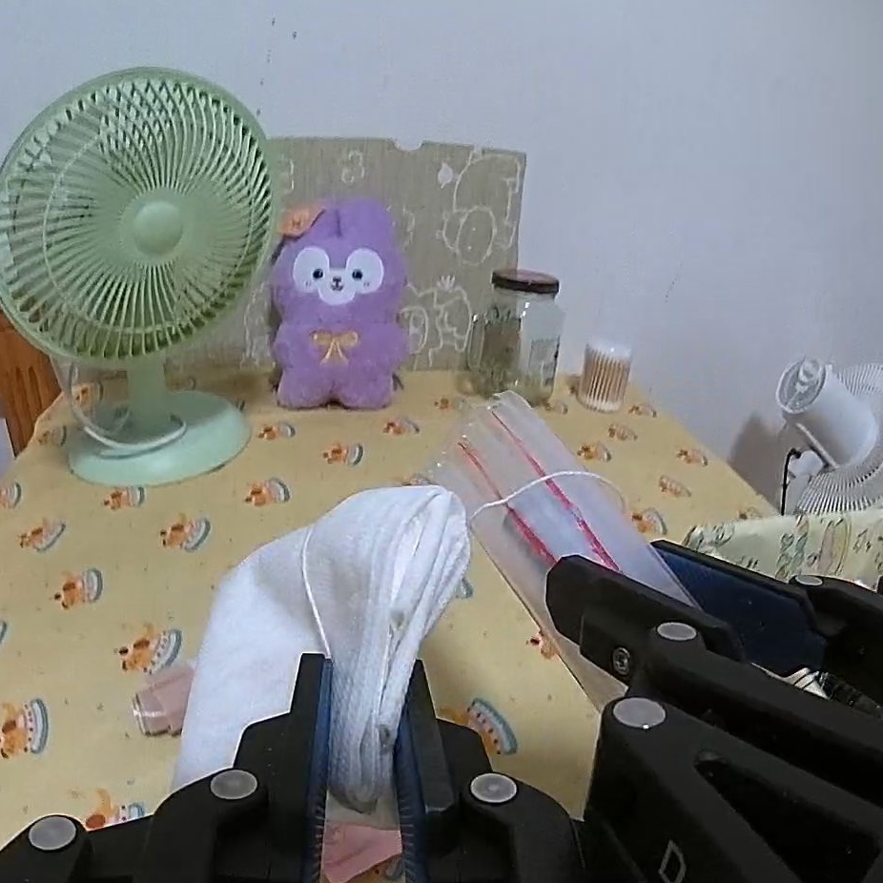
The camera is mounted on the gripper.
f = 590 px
Q: Suppose something hits the purple plush on the side next to the green fan. Does the purple plush move left or right in the image?
A: right B: left
A: A
Q: After swapping the positions of the green fan and the purple plush in an editor, which side of the purple plush is the green fan on, left or right?
A: right B: left
A: A
Q: If you ran a tape measure from the lens to each object, which of the purple plush or the green fan would give the smaller reading?
A: the purple plush B: the green fan
A: B
